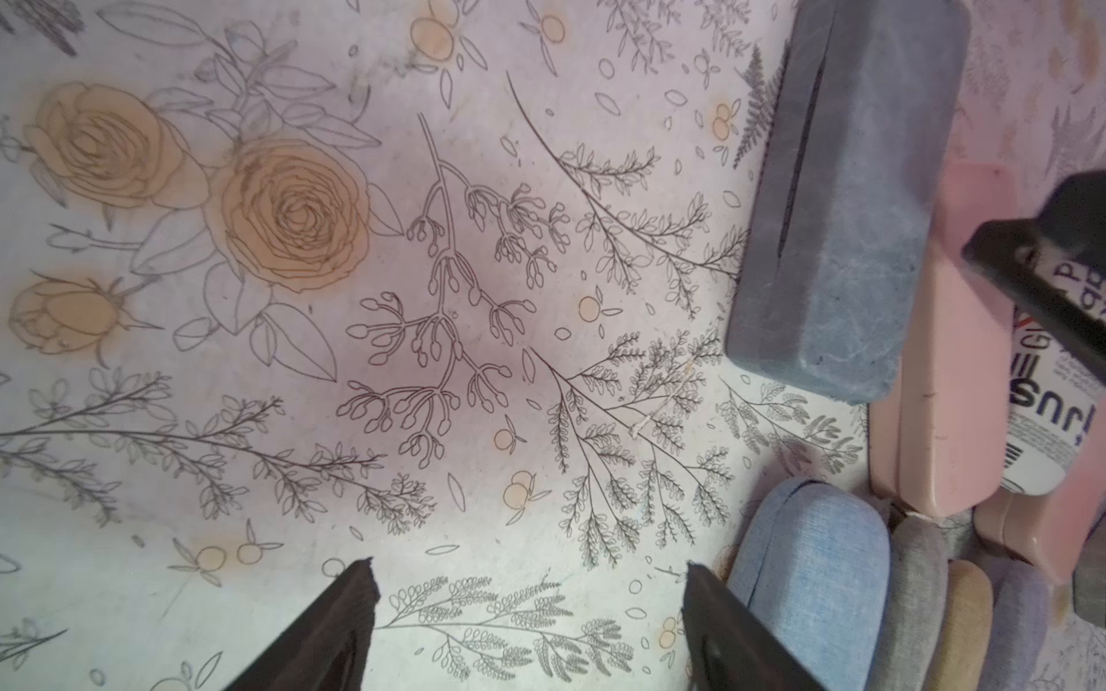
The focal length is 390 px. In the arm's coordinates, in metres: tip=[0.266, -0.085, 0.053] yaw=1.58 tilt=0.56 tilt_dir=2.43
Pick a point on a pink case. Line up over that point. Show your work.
Pink case: at (939, 423)
Spot straight below the gripper: (491, 501)
Gap right in the picture ≈ 0.212 m
Gap up in the picture ≈ 0.015 m
Picture right, in the arm's axes = (cos(yaw), sin(yaw)) = (cos(1.58), sin(1.58)) = (-0.009, 1.000)
Picture up, in the arm's axes = (-sin(yaw), cos(yaw)) = (-1.000, -0.009)
Move = gap right × picture right + gap up × picture up = 0.212 × (-0.009, 1.000) + 0.015 × (-1.000, -0.009) = (-0.017, 0.212) m
New position = tip + move = (0.266, -0.085) + (-0.017, 0.212) = (0.249, 0.127) m
Length of the move = √((-0.017)² + 0.212²) = 0.213 m
Already lined up (within 0.02 m)? 0.213 ≥ 0.02, so no
